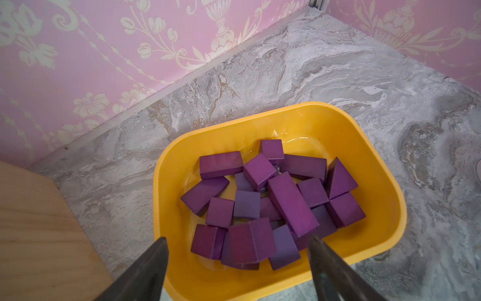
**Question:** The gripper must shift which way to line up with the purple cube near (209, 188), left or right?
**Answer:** left

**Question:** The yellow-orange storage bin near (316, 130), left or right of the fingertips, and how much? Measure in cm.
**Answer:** right by 11.6 centimeters

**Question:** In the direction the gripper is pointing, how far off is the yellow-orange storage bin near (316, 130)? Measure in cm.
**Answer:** around 17.3 centimeters

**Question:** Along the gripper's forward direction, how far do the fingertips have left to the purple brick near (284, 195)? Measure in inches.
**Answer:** around 3.5 inches

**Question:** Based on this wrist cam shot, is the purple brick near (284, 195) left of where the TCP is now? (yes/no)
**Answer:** no

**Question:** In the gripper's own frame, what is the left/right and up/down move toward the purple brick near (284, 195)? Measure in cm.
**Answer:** right by 5.3 centimeters; down by 4.6 centimeters

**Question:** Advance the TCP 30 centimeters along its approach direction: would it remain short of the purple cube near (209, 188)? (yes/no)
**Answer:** no

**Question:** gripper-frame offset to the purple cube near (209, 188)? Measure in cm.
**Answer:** left by 3.9 centimeters; down by 5.9 centimeters; forward by 11.6 centimeters

